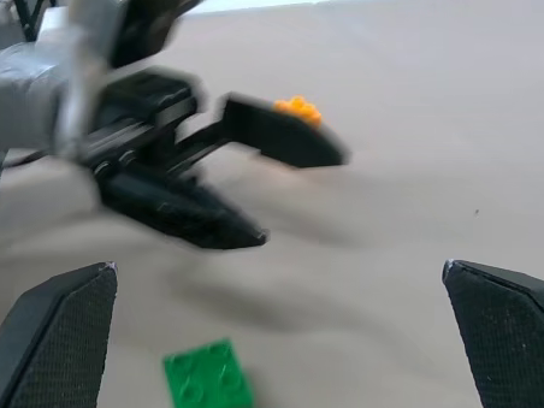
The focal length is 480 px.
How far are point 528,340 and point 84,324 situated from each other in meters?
0.072

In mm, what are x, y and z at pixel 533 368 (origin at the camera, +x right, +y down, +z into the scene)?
(40, 26, 75)

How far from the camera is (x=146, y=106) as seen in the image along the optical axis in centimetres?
22.6

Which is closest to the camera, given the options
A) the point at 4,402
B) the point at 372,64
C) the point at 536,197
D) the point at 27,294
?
the point at 4,402

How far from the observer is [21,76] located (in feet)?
0.780

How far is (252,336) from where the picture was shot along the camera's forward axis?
0.784ft

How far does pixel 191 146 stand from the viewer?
0.273 meters

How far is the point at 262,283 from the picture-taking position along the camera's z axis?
0.875ft

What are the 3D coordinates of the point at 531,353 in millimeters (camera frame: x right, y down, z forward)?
(40, 23, 76)

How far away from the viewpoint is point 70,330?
7.3 centimetres

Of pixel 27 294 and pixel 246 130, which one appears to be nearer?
pixel 27 294

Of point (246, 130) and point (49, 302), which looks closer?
point (49, 302)

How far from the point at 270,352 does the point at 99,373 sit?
0.156m

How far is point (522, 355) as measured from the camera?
78mm

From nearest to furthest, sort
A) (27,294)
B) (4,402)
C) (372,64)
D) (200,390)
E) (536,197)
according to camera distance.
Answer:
1. (4,402)
2. (27,294)
3. (200,390)
4. (536,197)
5. (372,64)

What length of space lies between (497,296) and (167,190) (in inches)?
5.84

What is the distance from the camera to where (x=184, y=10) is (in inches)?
8.99

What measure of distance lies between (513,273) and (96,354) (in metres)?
0.077

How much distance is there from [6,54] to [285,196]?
0.612ft

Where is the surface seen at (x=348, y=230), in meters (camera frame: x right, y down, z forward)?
(0.047, 0.017, 0.301)

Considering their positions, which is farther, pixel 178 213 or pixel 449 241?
pixel 449 241

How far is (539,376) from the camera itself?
7.4cm

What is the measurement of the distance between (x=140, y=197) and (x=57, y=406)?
5.68 inches
